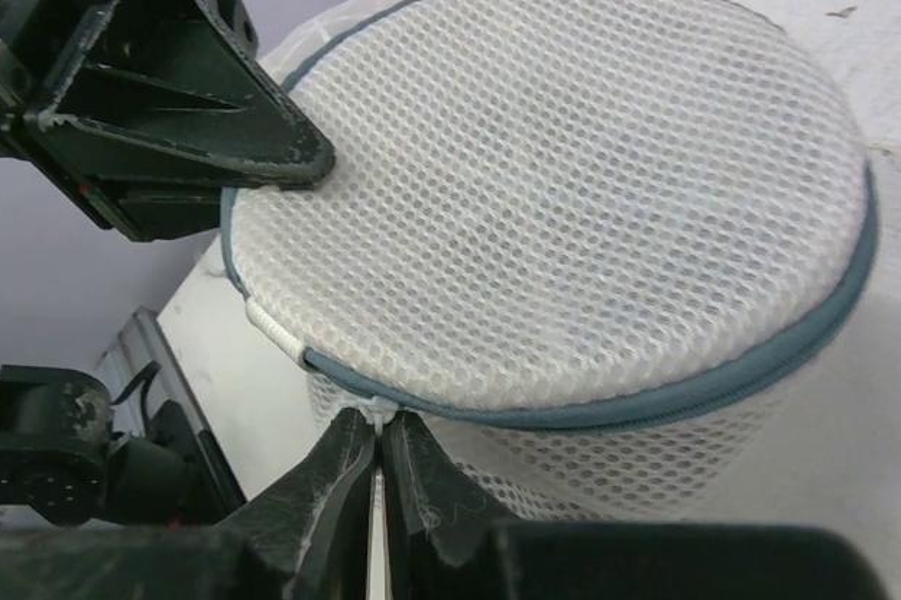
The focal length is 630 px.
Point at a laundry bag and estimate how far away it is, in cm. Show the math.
Location: (563, 273)
Opposite edges: (226, 259), (872, 259)
Size in pixels = 872 - 226 = 646 px
Actual size ≈ 15.5 cm
Distance from the camera = focal length · actual size / size in pixels = 630 · 15.5 / 646 = 15.1 cm
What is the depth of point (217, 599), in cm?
3.8
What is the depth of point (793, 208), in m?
0.143
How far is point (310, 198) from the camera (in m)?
0.170
